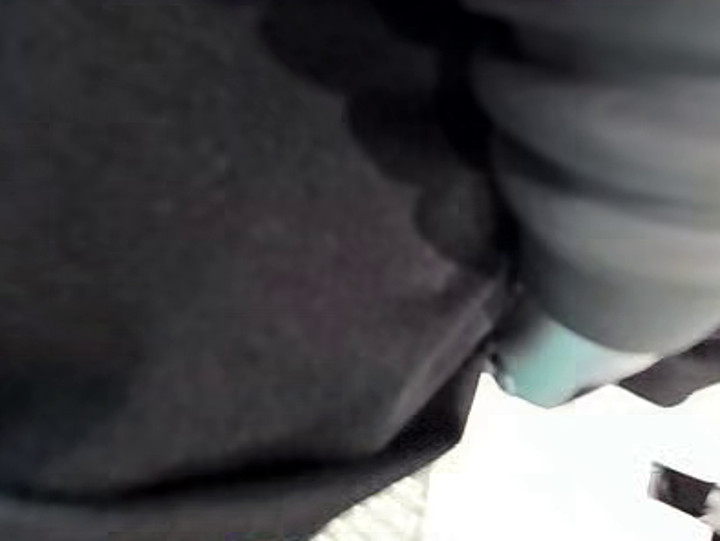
Input: Range to the point at (605, 134) (cm)? Roughly is fine. Format: JSON
Output: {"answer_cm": 7}
Input: In this image, which is closer: the point at (571, 6) or the point at (260, 516)? Format: JSON
Output: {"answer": "point at (571, 6)"}
Input: The point at (391, 154) — depth (cm)? Roughly is fine. Format: JSON
Output: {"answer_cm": 9}
Input: distance camera the point at (198, 388)
In cm, please. Roughly is fine. Format: JSON
Output: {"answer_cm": 9}
Input: How far off is the point at (558, 273) from whoever took this picture (cm)? Roughly is fine. Format: JSON
Output: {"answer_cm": 9}
Input: Say the depth of the point at (485, 304). In cm, please. Roughly is fine. Format: JSON
Output: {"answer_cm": 10}
Input: need distance the point at (485, 304) to the point at (260, 516)
In cm, please. Roughly is fine. Format: JSON
Output: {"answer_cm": 5}
